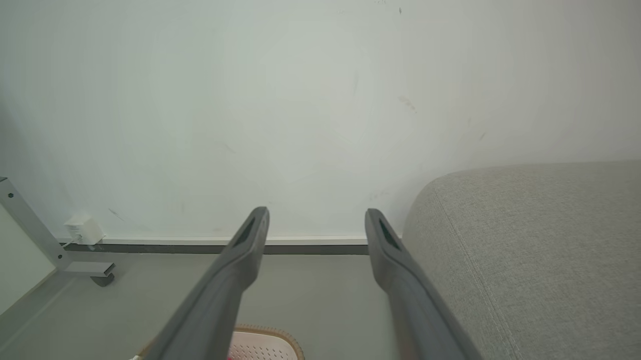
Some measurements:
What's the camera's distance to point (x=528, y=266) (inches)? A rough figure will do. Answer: Close to 9 inches.
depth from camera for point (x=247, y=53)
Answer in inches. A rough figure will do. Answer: Roughly 19 inches.
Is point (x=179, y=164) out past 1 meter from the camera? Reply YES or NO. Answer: NO
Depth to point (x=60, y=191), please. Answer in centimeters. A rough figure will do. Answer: That's 75 centimeters.
